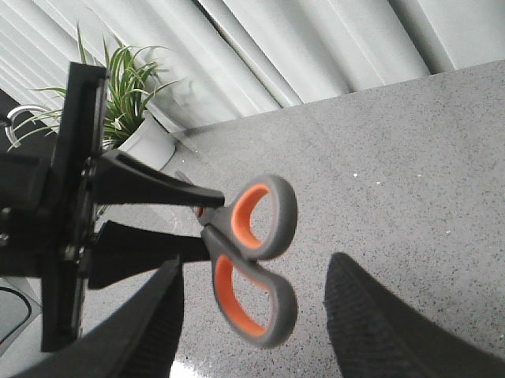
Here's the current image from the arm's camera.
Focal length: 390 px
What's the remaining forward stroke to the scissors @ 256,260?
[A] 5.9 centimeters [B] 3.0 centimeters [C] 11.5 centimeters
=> [A] 5.9 centimeters
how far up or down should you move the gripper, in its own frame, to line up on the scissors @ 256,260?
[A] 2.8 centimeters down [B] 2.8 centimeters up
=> [A] 2.8 centimeters down
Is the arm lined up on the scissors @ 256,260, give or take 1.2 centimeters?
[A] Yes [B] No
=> [B] No
